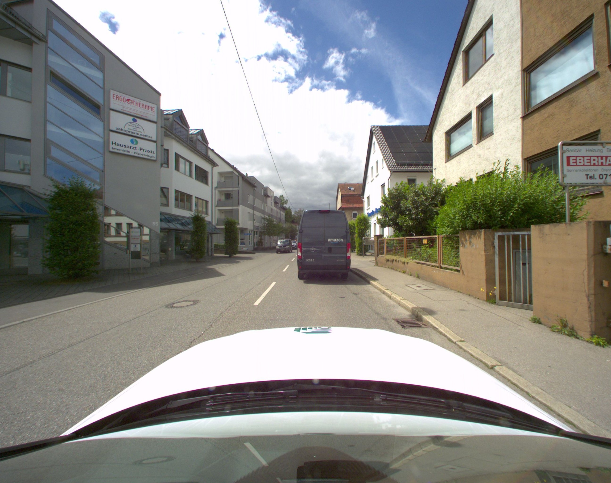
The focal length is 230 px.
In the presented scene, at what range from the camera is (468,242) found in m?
5.60

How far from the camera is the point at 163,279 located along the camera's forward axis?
992 centimetres

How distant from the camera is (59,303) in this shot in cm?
586

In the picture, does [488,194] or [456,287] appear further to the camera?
[456,287]

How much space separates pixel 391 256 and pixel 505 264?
5.86 metres

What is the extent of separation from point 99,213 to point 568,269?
13.9 meters

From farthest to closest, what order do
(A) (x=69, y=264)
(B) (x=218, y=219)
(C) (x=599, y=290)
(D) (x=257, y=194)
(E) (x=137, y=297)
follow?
(D) (x=257, y=194)
(B) (x=218, y=219)
(A) (x=69, y=264)
(E) (x=137, y=297)
(C) (x=599, y=290)

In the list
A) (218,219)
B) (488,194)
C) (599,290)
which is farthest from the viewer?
(218,219)

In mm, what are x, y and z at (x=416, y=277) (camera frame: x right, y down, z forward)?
(3823, 1319, 8179)

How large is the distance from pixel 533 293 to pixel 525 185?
2201 mm

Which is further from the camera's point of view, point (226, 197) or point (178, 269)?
point (226, 197)

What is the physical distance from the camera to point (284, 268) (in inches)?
496

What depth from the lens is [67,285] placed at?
26.4 feet

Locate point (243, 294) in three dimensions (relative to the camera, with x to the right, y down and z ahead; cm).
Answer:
(-189, 154, 657)

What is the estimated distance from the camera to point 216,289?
7.45 meters

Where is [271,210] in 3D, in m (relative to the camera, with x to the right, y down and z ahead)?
(-8.85, -6.82, 52.67)

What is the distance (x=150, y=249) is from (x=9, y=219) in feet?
17.1

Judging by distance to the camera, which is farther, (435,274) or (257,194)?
(257,194)

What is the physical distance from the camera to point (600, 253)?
3247mm

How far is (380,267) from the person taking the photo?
11666 millimetres

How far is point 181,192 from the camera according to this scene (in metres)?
20.8

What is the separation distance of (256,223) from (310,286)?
3546 centimetres

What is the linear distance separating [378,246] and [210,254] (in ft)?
64.6
